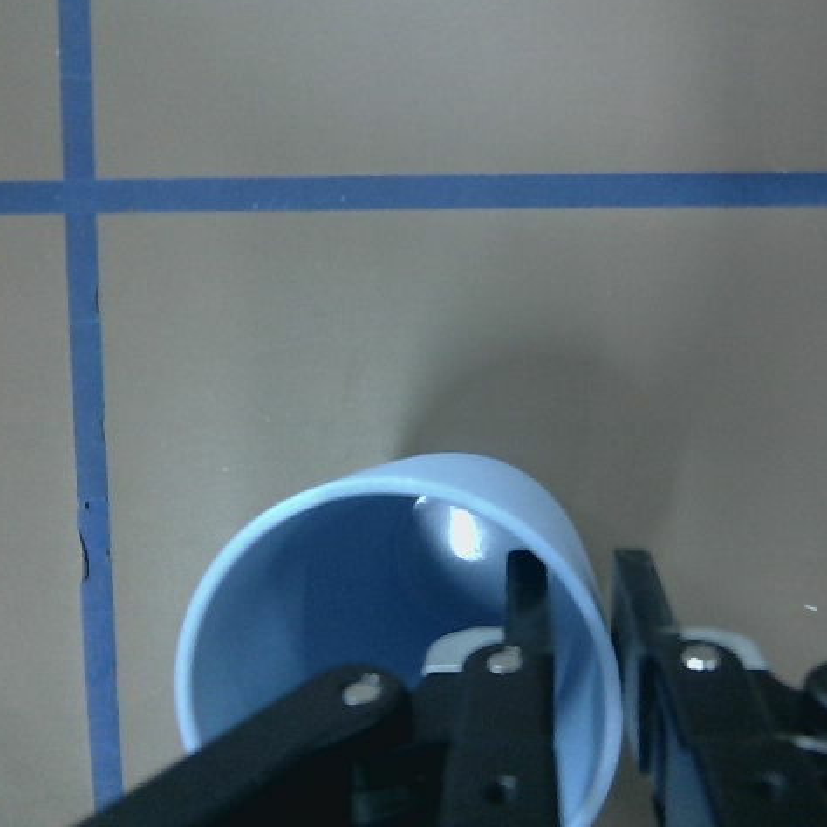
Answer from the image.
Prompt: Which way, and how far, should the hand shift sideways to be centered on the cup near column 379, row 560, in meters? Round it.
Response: From here, 0.05 meters left.

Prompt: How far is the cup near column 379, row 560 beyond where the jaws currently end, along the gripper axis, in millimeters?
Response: 60 millimeters along the approach axis.

